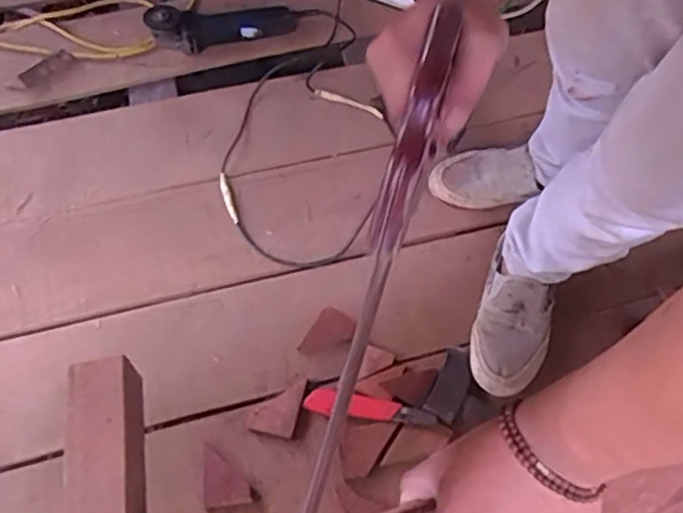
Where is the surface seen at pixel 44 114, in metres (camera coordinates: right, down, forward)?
(-0.539, -0.261, 1.210)

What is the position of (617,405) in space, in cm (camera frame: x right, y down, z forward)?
(13.4, 7.1, 33.2)

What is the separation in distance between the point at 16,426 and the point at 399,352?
0.545 metres

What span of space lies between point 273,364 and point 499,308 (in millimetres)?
347

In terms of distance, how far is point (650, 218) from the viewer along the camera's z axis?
67.1cm

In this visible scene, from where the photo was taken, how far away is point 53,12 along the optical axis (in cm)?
131.5

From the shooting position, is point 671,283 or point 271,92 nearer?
point 671,283

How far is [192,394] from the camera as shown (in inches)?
38.92

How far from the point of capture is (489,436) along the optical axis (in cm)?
42.1

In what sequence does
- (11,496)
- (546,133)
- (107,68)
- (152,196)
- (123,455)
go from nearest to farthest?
(123,455) → (11,496) → (546,133) → (152,196) → (107,68)

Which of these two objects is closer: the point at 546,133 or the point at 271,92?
the point at 546,133

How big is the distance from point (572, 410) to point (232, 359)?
2.351 ft

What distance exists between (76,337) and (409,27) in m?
0.794

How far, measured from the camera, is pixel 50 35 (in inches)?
49.74

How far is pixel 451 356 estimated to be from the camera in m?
1.033

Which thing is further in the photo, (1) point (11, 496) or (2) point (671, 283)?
(2) point (671, 283)

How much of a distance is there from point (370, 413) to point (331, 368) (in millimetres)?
87

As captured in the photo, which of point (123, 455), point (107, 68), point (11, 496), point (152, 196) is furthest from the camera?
point (107, 68)

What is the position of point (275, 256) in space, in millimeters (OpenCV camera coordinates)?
(-106, -3, 1094)

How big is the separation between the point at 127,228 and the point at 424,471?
79.4cm

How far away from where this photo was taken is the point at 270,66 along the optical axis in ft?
4.093

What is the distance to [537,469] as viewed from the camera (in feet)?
1.310

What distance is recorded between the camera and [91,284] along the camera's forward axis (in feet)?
3.466
